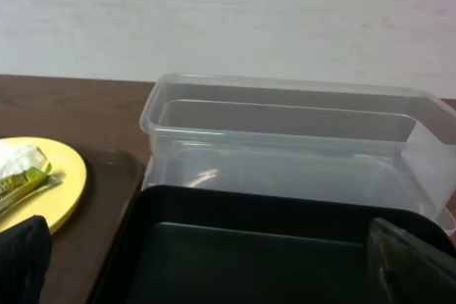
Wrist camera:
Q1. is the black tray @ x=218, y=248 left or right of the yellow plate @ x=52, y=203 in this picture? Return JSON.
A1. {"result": "right"}

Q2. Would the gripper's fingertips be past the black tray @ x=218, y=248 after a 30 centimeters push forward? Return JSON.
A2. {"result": true}

